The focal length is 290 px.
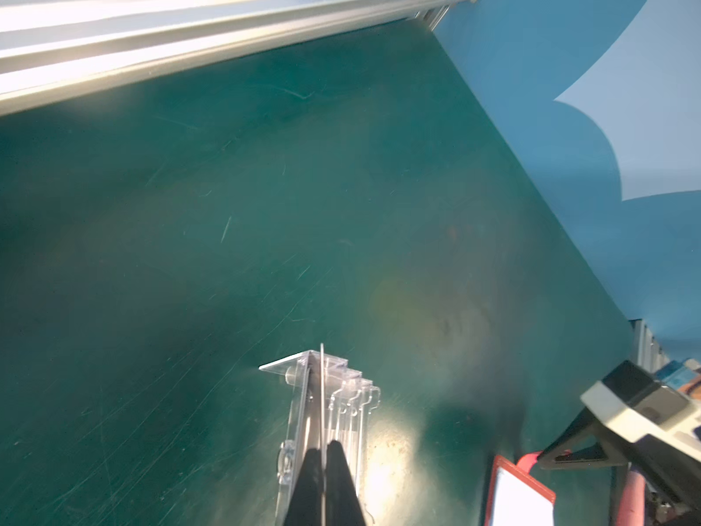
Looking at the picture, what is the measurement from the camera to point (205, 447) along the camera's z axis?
0.179 meters

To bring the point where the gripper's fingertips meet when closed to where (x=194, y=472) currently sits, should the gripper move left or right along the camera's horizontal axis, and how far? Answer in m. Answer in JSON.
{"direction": "left", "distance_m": 0.090}

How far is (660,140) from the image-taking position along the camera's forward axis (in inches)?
19.80

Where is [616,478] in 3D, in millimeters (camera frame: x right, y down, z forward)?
(366, 279, 431)

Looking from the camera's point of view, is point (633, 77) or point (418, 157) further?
point (633, 77)

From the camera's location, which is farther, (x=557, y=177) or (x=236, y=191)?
(x=557, y=177)

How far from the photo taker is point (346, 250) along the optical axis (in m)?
0.289

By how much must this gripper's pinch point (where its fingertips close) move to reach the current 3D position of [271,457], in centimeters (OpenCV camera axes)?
(-4.7, 7.5, 10.7)

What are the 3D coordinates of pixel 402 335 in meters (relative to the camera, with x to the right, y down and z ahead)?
(0.051, 0.068, 0.298)

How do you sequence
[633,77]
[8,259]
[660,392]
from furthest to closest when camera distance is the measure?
[633,77]
[660,392]
[8,259]

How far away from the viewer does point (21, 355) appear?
0.472 ft

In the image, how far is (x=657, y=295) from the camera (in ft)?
1.977

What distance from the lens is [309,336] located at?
242mm

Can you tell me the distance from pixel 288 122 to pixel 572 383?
0.494 metres

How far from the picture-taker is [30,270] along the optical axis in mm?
156

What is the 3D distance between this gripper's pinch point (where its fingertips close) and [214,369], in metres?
0.135

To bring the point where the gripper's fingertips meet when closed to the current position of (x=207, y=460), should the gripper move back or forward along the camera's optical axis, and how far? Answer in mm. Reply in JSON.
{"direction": "forward", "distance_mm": 85}

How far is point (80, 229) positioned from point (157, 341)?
85 mm

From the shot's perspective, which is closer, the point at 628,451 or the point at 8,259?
the point at 8,259

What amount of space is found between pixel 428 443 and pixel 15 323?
0.317 metres

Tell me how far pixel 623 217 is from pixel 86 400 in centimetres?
77.1

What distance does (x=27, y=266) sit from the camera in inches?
6.14

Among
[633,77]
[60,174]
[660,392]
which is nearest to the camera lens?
[60,174]

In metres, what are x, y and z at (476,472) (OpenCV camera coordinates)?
(0.124, 0.195, 0.297)

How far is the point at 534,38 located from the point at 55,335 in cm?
69.2

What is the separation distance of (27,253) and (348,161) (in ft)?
0.891

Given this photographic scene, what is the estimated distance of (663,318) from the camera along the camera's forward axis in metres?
0.616
